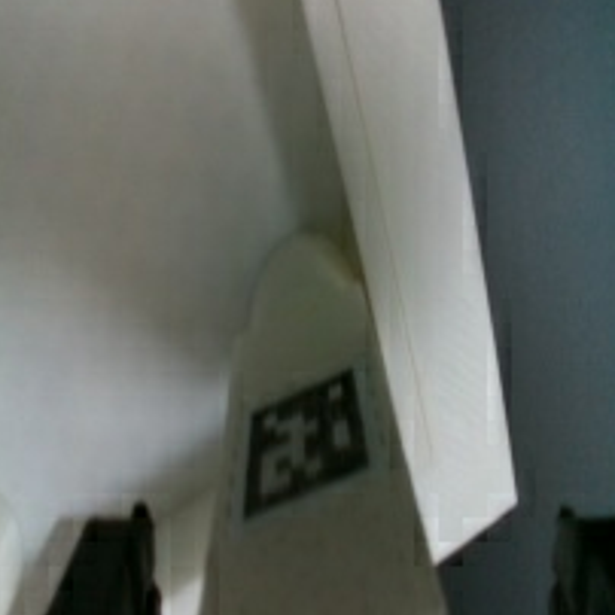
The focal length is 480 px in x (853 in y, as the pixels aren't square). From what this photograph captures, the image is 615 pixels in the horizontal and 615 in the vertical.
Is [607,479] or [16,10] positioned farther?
[607,479]

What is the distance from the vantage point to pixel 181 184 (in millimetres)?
132

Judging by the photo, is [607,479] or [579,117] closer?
[579,117]

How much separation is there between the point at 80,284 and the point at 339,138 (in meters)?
0.078

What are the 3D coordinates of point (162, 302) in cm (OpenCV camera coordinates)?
(-4.1, -0.1, 13.9)

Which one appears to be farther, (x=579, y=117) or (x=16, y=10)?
(x=579, y=117)

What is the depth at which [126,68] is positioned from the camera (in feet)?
0.407

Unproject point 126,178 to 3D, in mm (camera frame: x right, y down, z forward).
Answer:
(-48, -20, 130)

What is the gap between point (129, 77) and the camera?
0.409 feet

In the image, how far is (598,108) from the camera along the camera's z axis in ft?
0.458

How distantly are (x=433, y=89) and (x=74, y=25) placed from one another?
88 millimetres

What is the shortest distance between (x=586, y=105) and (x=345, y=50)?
0.083m

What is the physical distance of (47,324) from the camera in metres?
0.138

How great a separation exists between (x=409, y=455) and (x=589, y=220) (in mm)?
74

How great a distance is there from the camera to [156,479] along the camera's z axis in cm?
15.1

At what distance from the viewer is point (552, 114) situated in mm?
139

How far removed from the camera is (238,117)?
0.129m

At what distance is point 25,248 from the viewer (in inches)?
5.22

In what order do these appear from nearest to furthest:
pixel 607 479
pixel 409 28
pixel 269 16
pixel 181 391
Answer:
pixel 409 28 < pixel 269 16 < pixel 181 391 < pixel 607 479

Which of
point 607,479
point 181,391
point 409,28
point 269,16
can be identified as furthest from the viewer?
point 607,479

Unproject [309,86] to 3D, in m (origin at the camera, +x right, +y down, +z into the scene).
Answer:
(0.000, -0.033, 0.128)

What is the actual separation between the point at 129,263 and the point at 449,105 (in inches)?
3.47

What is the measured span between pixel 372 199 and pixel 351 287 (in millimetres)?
14
